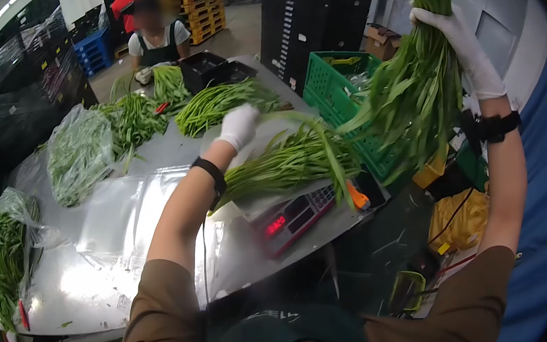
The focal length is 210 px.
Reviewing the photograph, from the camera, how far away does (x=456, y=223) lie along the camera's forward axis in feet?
3.779

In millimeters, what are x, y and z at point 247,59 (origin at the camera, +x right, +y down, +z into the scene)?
(-133, -595, 1020)

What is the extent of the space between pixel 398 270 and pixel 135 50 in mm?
2378

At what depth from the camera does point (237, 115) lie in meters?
0.463

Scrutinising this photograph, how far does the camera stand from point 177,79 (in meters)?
0.893

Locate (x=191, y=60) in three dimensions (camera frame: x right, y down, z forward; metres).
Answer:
(-0.371, -0.513, 0.830)

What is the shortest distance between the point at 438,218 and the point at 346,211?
147.1cm

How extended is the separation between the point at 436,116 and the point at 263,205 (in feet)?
1.314

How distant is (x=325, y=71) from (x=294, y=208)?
1.965ft

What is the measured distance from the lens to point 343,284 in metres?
1.174

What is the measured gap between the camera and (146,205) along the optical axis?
56.5 cm

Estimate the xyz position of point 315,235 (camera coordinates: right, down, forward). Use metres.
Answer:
(0.115, 0.172, 0.546)

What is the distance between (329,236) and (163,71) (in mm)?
1048

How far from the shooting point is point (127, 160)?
670mm

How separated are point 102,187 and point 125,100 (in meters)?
0.442

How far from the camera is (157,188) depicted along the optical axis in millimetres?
603

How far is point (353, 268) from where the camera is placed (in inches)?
49.91

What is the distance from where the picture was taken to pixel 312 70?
0.879 metres
